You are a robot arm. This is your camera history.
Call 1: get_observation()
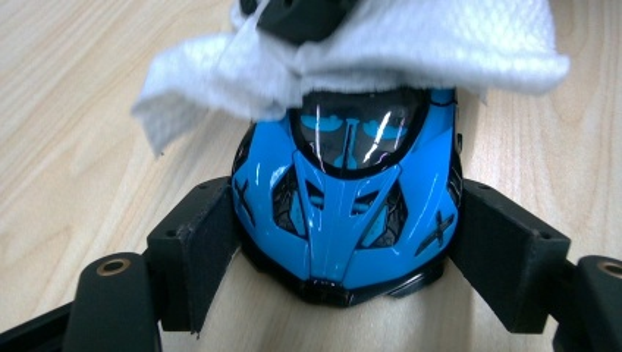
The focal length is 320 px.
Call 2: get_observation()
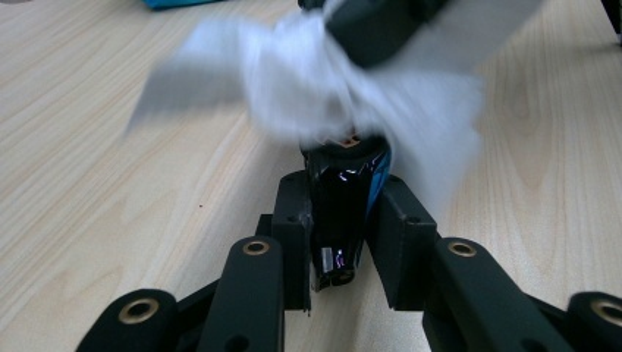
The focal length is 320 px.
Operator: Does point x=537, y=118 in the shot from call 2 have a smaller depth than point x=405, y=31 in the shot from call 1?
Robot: no
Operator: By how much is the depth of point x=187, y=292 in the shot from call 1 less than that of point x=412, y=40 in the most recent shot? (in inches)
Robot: 1.0 inches
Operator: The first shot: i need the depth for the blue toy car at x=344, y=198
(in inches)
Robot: 3.2 inches
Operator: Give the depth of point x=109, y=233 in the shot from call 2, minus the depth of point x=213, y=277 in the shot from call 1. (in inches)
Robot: 2.8 inches
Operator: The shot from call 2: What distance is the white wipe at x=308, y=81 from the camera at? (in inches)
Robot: 3.0 inches
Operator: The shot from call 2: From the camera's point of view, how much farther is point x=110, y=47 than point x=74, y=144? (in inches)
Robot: 2.5 inches
